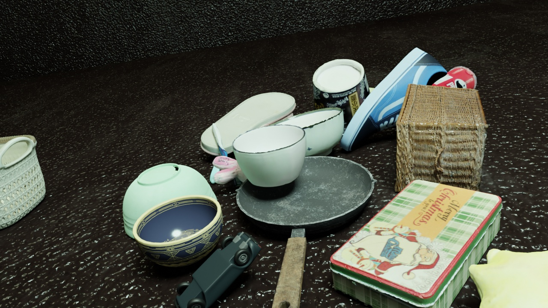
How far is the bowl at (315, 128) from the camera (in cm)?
72.7
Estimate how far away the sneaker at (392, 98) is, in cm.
72.7
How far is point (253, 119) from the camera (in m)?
0.85
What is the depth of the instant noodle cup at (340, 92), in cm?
82.5
